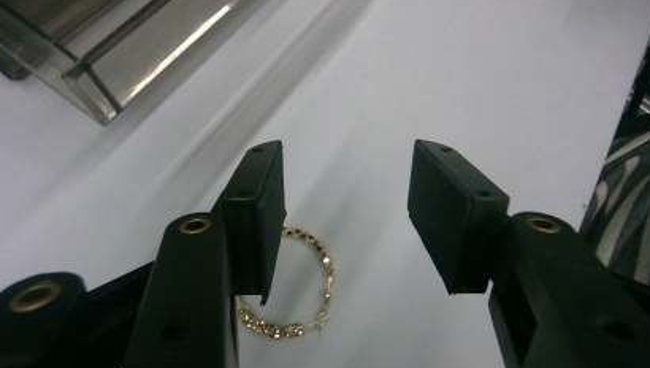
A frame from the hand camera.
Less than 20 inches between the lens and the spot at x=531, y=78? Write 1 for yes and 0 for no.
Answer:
1
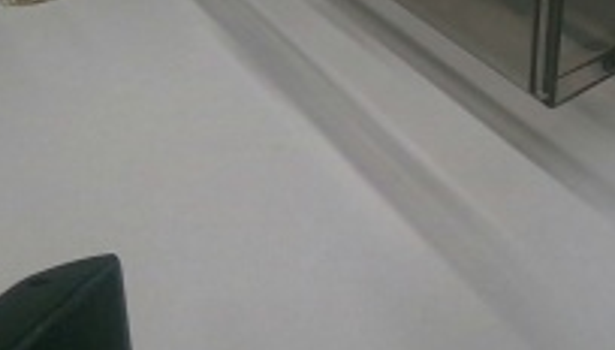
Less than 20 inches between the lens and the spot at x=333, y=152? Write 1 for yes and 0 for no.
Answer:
1
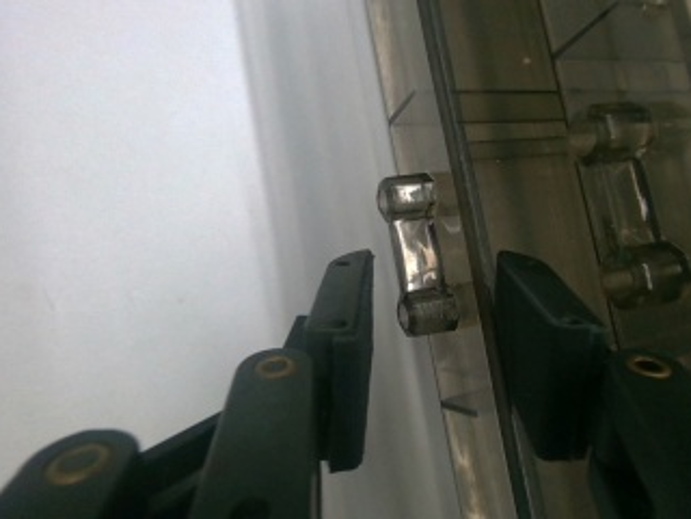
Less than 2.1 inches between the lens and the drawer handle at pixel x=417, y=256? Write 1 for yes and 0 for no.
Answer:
0
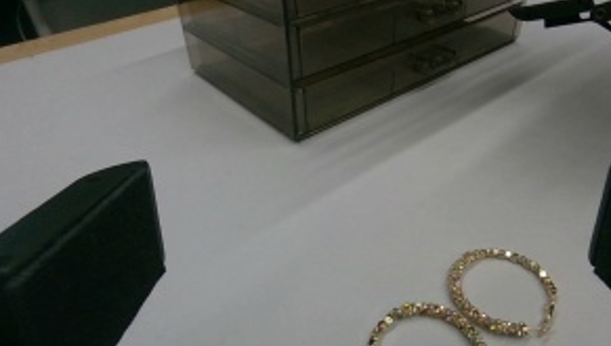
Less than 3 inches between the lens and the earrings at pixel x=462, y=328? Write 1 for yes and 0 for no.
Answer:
0
